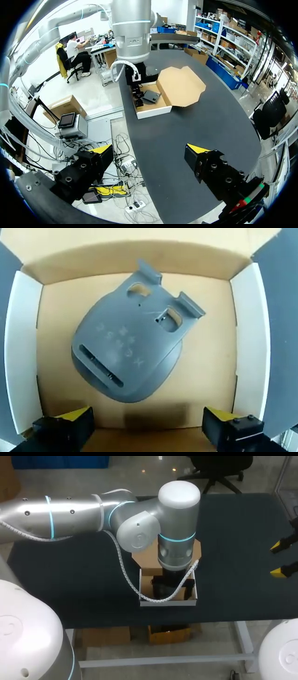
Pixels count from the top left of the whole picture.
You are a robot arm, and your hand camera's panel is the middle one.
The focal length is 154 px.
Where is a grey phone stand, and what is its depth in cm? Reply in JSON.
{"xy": [127, 352], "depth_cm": 10.4}
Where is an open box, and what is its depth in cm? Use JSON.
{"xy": [25, 360], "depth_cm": 10.7}
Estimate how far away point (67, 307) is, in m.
0.121
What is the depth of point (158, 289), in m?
0.105
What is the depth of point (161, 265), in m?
0.112
